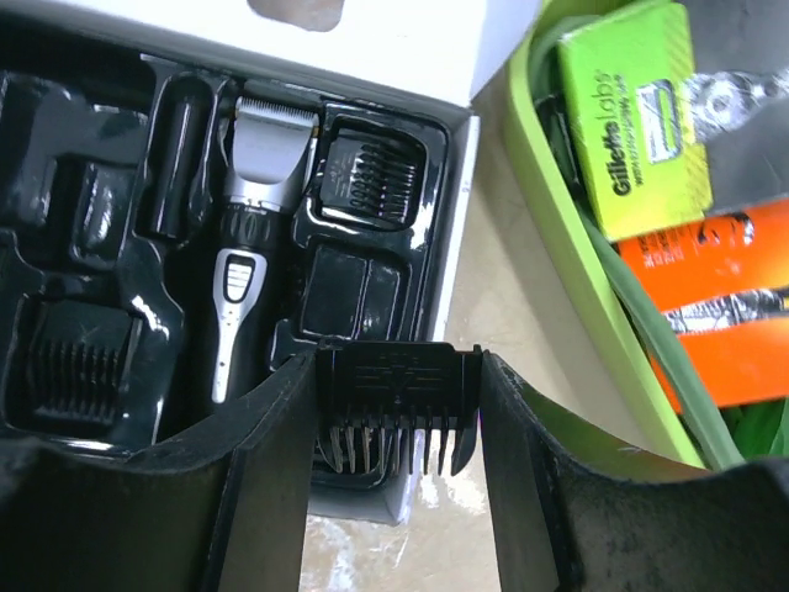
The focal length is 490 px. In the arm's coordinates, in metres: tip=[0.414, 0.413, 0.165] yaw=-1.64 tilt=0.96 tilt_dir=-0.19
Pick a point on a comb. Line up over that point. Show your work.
Comb: at (397, 374)
Going straight down, the gripper lands at: (399, 362)
Gap right in the picture ≈ -0.002 m
Gap up in the picture ≈ -0.002 m
Picture right, in the arm's axes = (cos(yaw), sin(yaw)) = (cos(-1.64), sin(-1.64)) = (-0.069, -0.998)
Picture up, in the arm's axes = (-sin(yaw), cos(yaw)) = (0.998, -0.069)
Move = gap right × picture right + gap up × picture up = -0.002 × (-0.069, -0.998) + (-0.002) × (0.998, -0.069) = (-0.002, 0.002) m
New position = tip + move = (0.414, 0.413) + (-0.002, 0.002) = (0.412, 0.415) m
Length of the move = √((-0.002)² + 0.002²) = 0.003 m
Lined up to begin with (within 0.02 m)? 0.003 < 0.02, so yes
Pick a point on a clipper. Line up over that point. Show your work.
Clipper: at (248, 247)
Going straight down, the gripper lands at: (399, 362)
Gap right in the picture ≈ -0.060 m
Gap up in the picture ≈ 0.052 m
Picture right, in the arm's axes = (cos(yaw), sin(yaw)) = (cos(-1.64), sin(-1.64)) = (-0.069, -0.998)
Picture up, in the arm's axes = (-sin(yaw), cos(yaw)) = (0.998, -0.069)
Move = gap right × picture right + gap up × picture up = -0.060 × (-0.069, -0.998) + 0.052 × (0.998, -0.069) = (0.056, 0.056) m
New position = tip + move = (0.414, 0.413) + (0.056, 0.056) = (0.470, 0.469) m
Length of the move = √(0.056² + 0.056²) = 0.079 m
Lined up to begin with (within 0.02 m)? 0.079 ≥ 0.02, so no
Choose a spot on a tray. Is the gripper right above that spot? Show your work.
Tray: at (162, 358)
Going straight down, the gripper lands at: (399, 362)
Gap right in the picture ≈ -0.098 m
Gap up in the picture ≈ -0.002 m
Picture right, in the arm's axes = (cos(yaw), sin(yaw)) = (cos(-1.64), sin(-1.64)) = (-0.069, -0.998)
Picture up, in the arm's axes = (-sin(yaw), cos(yaw)) = (0.998, -0.069)
Move = gap right × picture right + gap up × picture up = -0.098 × (-0.069, -0.998) + (-0.002) × (0.998, -0.069) = (0.005, 0.098) m
New position = tip + move = (0.414, 0.413) + (0.005, 0.098) = (0.419, 0.511) m
Length of the move = √(0.005² + 0.098²) = 0.098 m
Lined up (within 0.02 m)? 0.098 ≥ 0.02, so no
